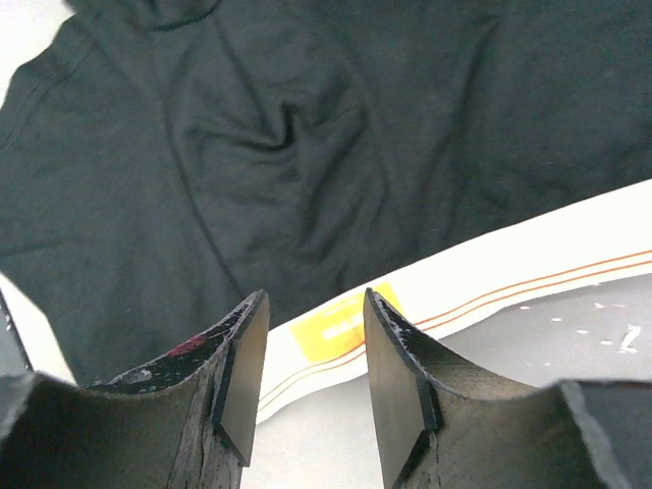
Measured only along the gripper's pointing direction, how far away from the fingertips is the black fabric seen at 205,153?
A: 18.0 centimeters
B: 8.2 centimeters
B
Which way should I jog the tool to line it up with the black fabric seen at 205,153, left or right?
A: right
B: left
B
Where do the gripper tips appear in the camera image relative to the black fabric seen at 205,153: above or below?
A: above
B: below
B
